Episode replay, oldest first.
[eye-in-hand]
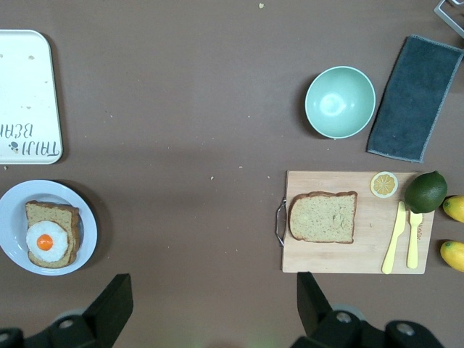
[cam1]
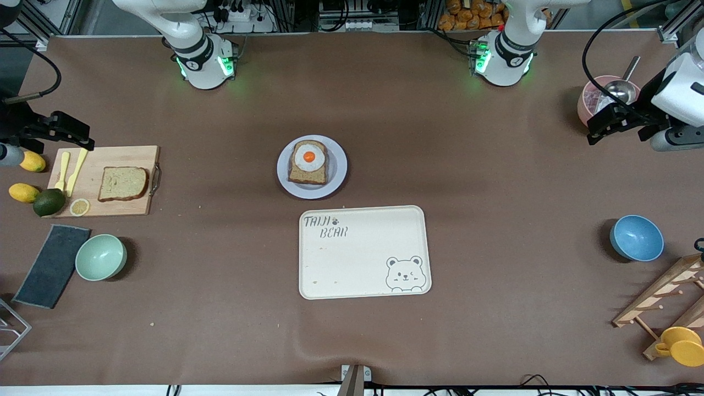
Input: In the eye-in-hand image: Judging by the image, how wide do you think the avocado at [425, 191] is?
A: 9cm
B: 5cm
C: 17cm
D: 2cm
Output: A
